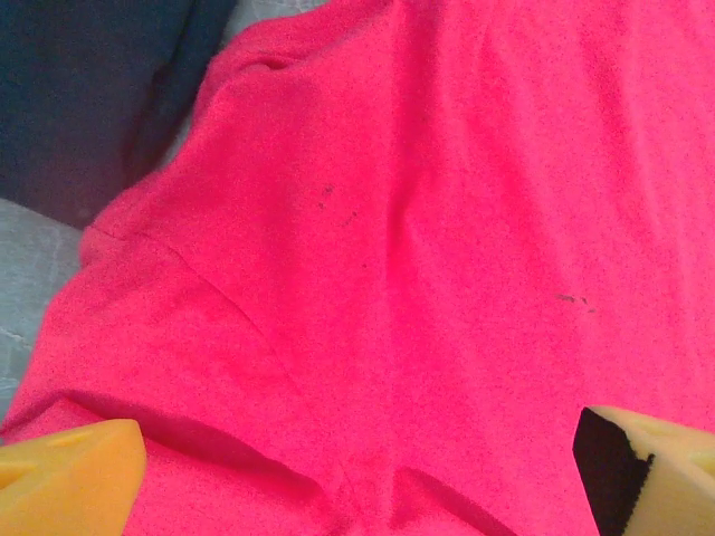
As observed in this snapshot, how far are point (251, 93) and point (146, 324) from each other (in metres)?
0.106

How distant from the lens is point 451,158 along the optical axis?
225 millimetres

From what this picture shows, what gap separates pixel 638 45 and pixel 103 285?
0.318 m

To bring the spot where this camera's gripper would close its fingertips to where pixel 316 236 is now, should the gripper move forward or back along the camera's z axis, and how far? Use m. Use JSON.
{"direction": "forward", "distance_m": 0.100}

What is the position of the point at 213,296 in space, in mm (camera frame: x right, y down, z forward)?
(-59, 12, 188)

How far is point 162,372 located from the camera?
0.180 metres

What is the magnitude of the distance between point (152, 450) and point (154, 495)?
0.017m

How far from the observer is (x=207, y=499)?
0.580ft

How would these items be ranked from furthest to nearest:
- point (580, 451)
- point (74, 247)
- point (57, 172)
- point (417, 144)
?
point (417, 144), point (74, 247), point (57, 172), point (580, 451)

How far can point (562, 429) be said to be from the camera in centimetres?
23.2

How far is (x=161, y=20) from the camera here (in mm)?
174

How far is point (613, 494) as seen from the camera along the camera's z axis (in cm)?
8.1

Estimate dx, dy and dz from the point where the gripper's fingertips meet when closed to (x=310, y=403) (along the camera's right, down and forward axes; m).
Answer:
(-0.019, 0.023, 0.096)

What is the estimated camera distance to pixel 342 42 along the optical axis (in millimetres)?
197

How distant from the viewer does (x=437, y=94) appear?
21.6cm

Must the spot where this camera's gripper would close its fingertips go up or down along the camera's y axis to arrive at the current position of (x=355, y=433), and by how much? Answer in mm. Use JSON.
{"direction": "down", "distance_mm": 37}

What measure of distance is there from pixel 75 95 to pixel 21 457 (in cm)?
13.6

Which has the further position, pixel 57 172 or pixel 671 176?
pixel 671 176

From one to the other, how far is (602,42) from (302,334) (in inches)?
9.51

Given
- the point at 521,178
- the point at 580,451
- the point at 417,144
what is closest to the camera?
the point at 580,451

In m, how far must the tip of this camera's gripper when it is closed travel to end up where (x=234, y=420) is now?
0.108

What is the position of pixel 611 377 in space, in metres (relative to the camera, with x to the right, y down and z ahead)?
(0.144, 0.060, 0.242)

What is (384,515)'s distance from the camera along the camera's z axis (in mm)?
195

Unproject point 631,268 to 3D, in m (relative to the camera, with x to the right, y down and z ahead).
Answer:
(0.160, 0.000, 0.250)

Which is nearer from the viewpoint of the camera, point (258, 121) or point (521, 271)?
point (258, 121)

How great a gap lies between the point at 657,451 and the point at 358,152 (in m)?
0.158

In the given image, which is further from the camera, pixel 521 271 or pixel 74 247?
pixel 521 271
